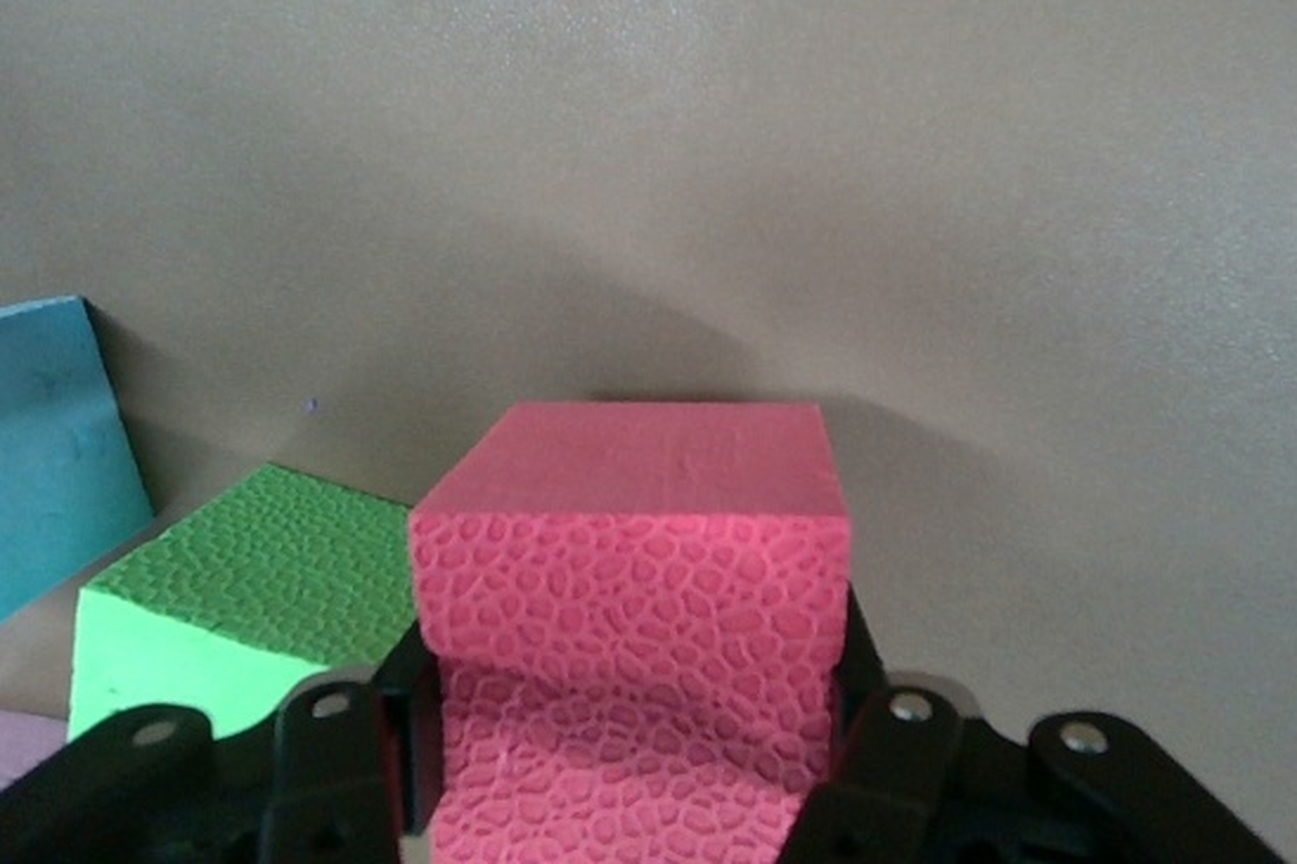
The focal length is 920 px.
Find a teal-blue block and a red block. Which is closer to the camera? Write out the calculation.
Teal-blue block: at (41, 491), depth ≈ 19.9 cm
Red block: at (630, 566), depth ≈ 12.7 cm
Compare the depths: 12.7 < 19.9
Answer: red block
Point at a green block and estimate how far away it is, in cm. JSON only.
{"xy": [278, 585], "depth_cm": 18.2}
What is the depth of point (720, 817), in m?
0.13
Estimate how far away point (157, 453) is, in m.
0.22
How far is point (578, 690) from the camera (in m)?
0.13
